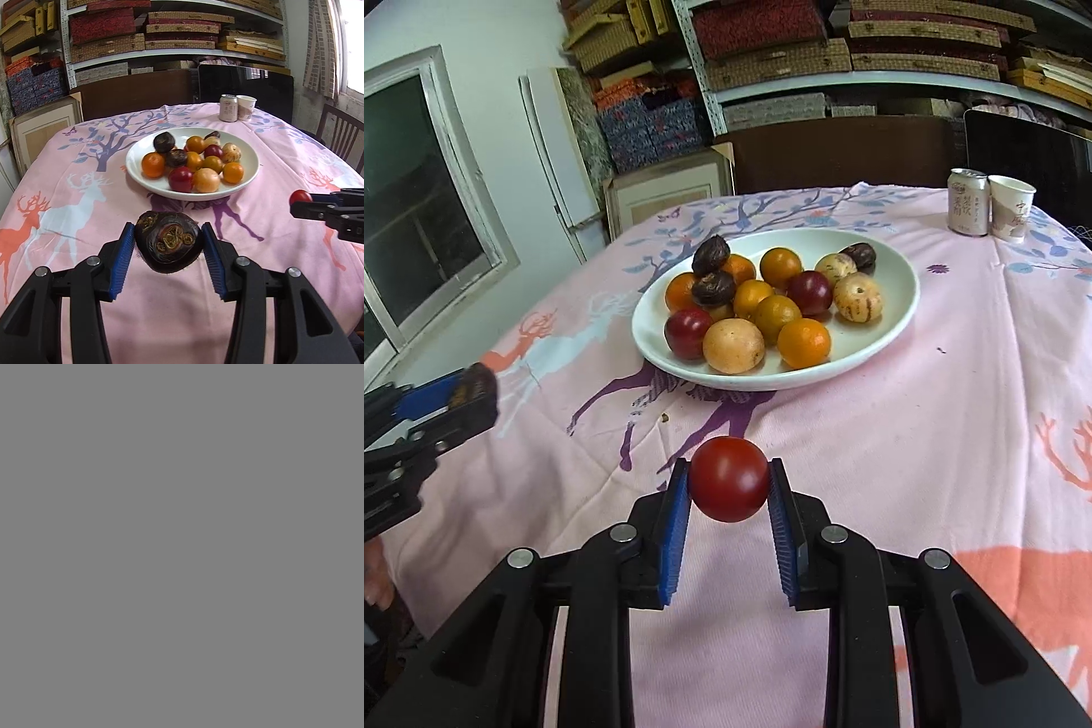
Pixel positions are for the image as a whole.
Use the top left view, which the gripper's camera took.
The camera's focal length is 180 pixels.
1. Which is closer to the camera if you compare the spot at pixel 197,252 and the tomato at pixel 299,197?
spot at pixel 197,252
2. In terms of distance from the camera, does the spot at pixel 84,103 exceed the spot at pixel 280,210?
Yes.
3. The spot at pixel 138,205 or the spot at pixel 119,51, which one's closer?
spot at pixel 138,205
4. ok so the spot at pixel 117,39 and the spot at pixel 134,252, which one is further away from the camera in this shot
spot at pixel 117,39
